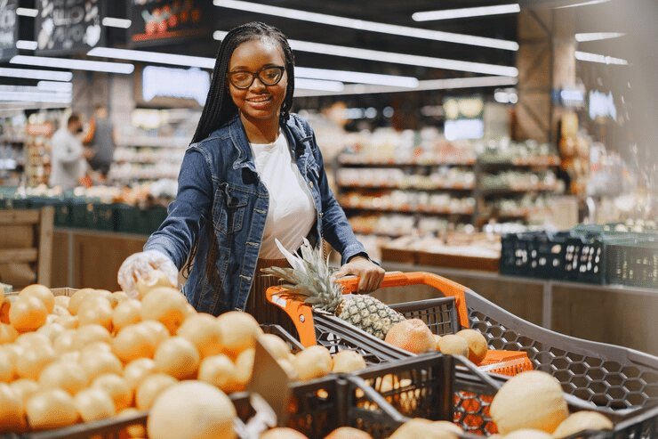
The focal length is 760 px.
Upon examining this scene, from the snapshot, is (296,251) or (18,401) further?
(296,251)

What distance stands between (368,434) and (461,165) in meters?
9.53

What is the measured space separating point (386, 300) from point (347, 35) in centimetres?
1394

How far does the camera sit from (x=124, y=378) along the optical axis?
1.38 metres

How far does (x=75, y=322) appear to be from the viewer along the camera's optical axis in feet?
5.95

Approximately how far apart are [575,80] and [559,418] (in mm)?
12076

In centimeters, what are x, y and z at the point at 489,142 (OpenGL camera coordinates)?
(222, 106, -1052)

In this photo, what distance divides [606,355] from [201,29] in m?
5.13

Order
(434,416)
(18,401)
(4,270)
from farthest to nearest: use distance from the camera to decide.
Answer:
(4,270), (434,416), (18,401)

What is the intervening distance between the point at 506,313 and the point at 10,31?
605 cm

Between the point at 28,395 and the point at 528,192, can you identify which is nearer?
the point at 28,395

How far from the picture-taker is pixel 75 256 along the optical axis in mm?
7344

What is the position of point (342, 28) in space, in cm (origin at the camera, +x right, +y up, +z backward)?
(31, 425, -1688)

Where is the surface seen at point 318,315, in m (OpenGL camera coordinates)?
(-0.03, -0.26, -2.04)

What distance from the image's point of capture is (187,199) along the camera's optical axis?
2.35 metres

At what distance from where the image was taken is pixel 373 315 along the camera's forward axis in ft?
6.95

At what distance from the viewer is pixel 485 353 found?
81.0 inches

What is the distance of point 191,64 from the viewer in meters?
14.0

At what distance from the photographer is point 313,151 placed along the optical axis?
278cm

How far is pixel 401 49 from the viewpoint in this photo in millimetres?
20797

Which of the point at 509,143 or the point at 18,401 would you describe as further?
the point at 509,143

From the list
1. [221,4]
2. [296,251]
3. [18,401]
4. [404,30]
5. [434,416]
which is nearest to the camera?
[18,401]

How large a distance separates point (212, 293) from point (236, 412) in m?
1.23
